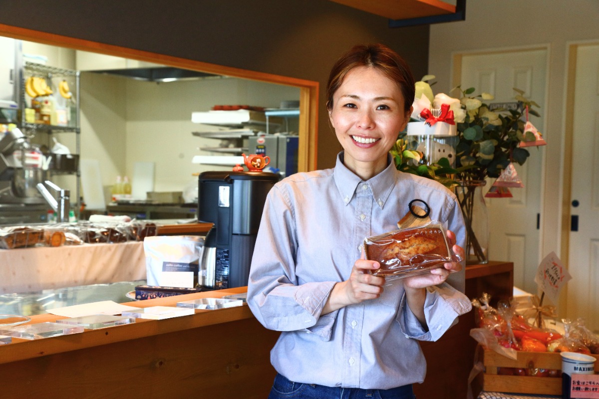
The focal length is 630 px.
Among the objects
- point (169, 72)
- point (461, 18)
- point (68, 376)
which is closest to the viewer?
point (68, 376)

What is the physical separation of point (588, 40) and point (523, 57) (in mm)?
504

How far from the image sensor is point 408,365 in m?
1.35

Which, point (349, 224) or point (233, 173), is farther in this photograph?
point (233, 173)

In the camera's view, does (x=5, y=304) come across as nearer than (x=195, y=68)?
Yes

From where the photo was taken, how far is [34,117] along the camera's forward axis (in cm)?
541

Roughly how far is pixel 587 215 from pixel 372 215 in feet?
12.2

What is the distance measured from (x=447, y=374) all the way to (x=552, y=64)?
301cm

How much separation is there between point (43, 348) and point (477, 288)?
6.11ft

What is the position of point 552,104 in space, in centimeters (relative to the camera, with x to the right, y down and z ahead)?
(183, -69, 459)

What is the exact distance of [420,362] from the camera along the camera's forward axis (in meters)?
1.38

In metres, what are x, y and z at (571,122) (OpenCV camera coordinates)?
(1.97, -0.56, 4.60)

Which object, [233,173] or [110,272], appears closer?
[233,173]

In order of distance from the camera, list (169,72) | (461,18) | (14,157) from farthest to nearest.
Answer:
(169,72), (14,157), (461,18)

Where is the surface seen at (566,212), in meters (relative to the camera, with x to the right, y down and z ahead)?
(1.94, 0.10, 4.62)

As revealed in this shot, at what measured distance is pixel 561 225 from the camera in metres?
4.56

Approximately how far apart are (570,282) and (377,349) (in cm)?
382

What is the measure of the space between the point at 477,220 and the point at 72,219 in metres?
3.82

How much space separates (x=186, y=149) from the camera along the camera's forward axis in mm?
6969

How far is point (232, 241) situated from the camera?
1780 mm

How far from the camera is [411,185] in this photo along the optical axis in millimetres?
1429

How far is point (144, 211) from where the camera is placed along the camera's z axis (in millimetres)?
6324

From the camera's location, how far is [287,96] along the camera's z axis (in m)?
6.54
